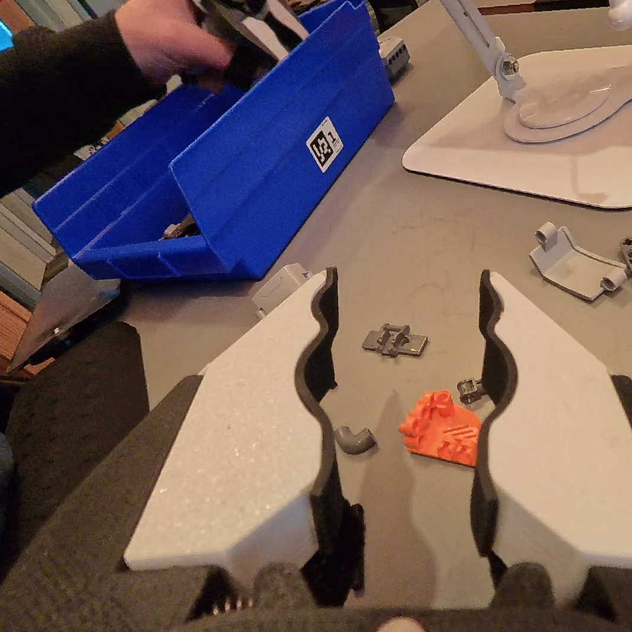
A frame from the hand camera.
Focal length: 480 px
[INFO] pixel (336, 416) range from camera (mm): 239
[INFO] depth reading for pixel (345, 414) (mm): 237
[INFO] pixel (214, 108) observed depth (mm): 561
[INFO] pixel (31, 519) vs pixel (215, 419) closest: pixel (215, 419)
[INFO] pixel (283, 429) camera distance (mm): 82
